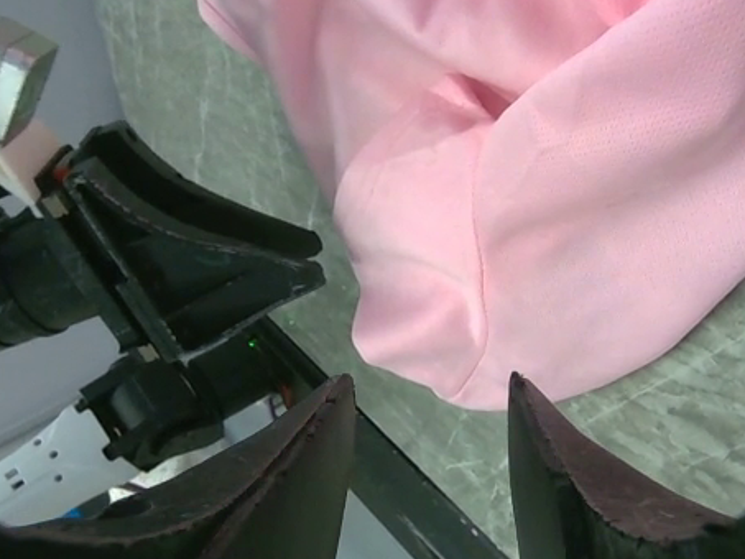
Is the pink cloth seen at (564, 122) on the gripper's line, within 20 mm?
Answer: Nope.
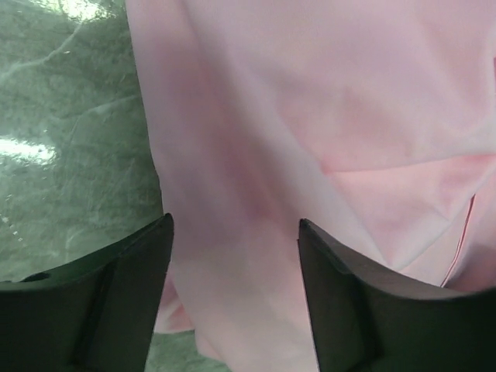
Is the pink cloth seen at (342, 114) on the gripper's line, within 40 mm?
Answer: Nope.
